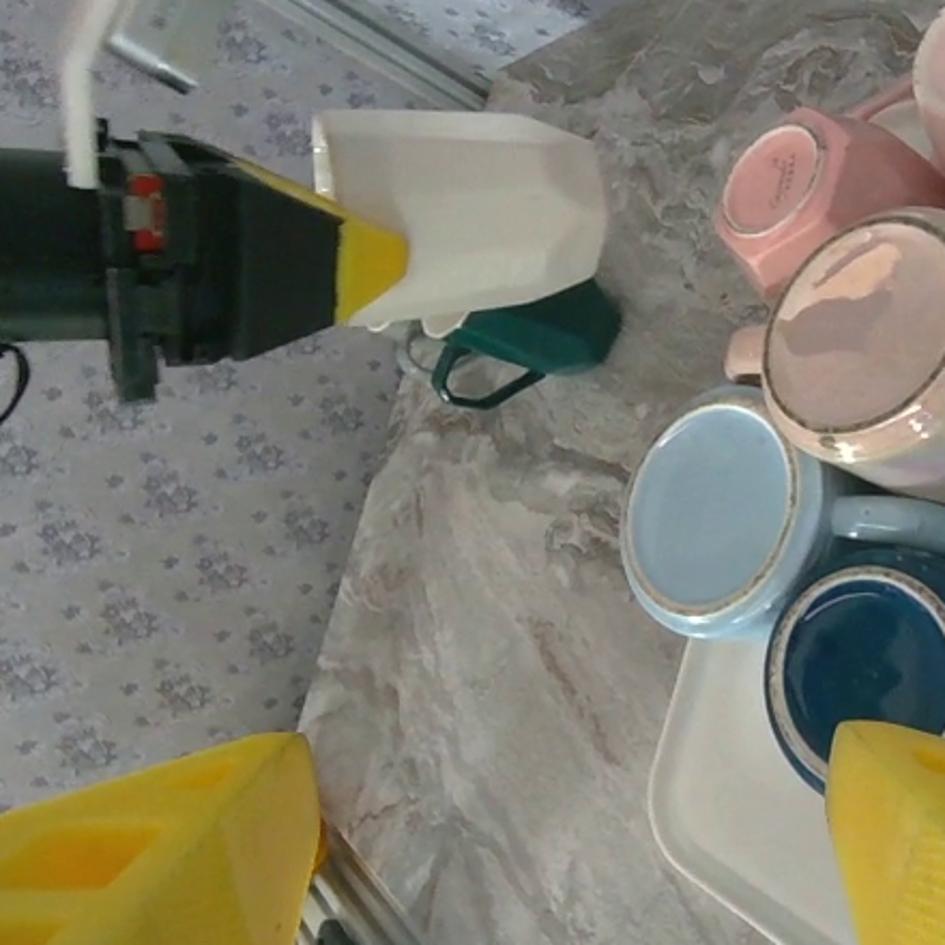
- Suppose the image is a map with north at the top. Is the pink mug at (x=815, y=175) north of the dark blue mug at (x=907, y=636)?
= yes
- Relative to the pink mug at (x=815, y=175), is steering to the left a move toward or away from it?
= away from
